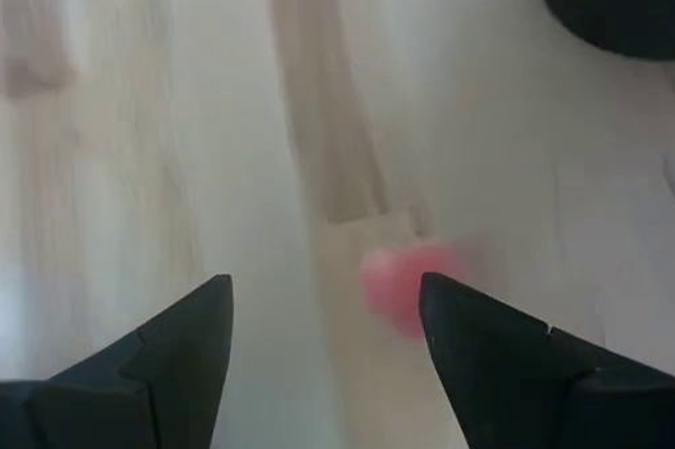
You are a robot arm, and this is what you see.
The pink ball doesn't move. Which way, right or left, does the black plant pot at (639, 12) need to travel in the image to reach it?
Left.

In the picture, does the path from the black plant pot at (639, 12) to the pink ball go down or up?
Down.

